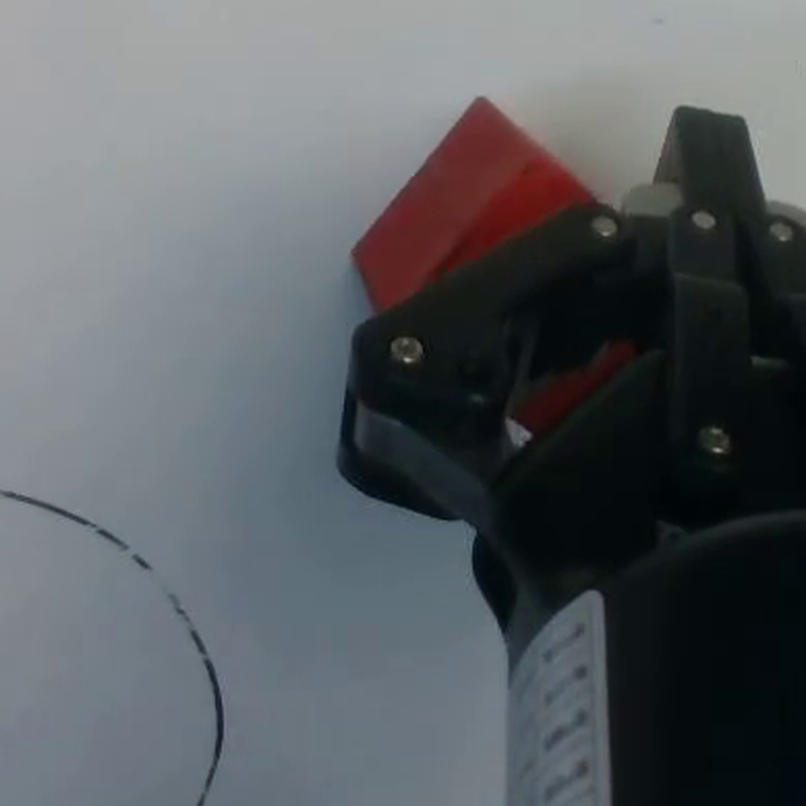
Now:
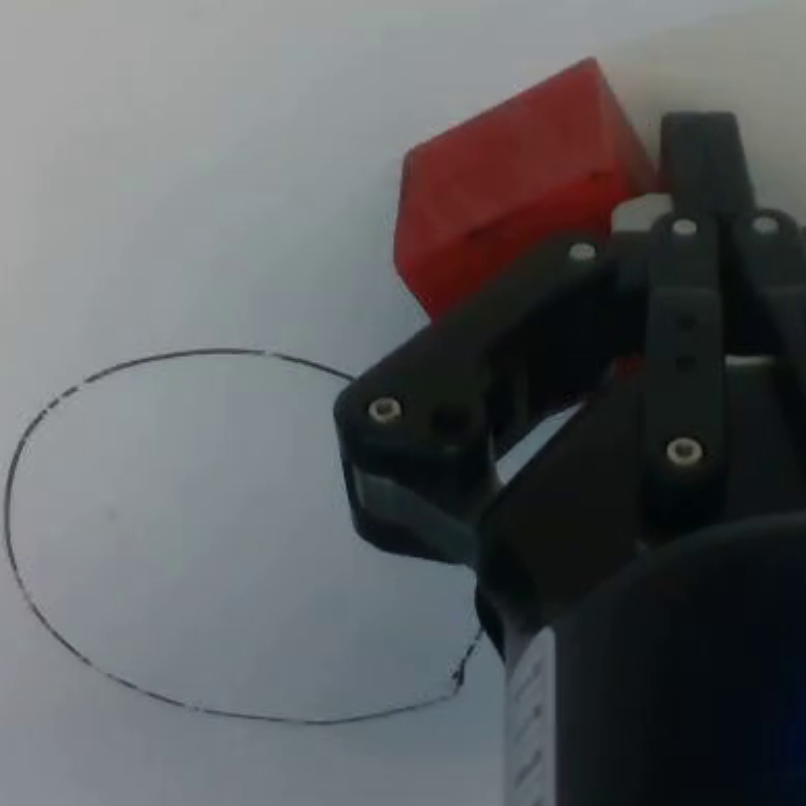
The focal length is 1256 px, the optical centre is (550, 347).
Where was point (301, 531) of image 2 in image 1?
[2, 702]
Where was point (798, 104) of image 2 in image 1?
hidden
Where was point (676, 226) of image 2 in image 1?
moved
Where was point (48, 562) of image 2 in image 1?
out of view
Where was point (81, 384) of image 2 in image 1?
out of view
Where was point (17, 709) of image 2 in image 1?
out of view
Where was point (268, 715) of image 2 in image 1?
out of view
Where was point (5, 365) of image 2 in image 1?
out of view
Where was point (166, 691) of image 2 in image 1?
out of view
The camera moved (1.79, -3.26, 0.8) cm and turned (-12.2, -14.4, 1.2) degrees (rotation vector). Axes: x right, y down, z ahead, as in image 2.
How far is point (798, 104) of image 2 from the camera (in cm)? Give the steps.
Same point in image 1: hidden, so can't triangulate
Depth by eye ≈ 28.2 cm
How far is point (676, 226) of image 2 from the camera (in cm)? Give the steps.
Same point in image 1: it moved, so can't triangulate
Depth by eye ≈ 18.7 cm
